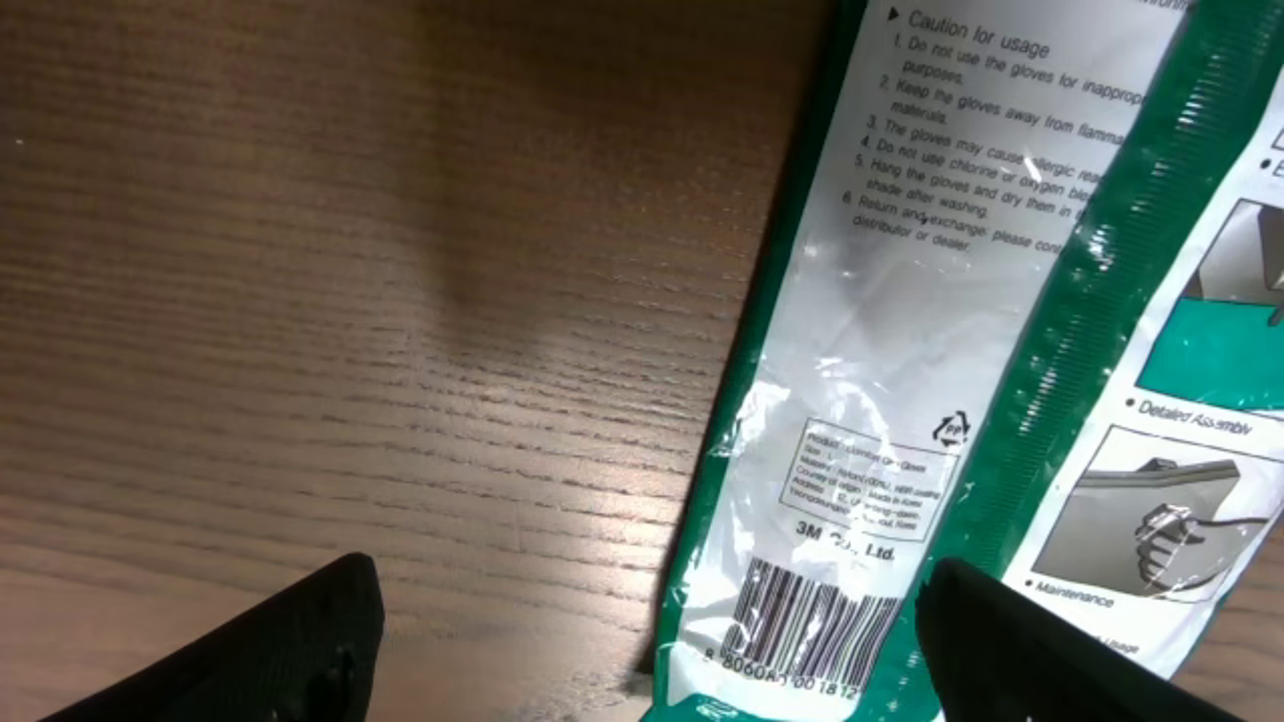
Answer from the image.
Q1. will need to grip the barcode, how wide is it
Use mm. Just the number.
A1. 35

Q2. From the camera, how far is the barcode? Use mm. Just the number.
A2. 152

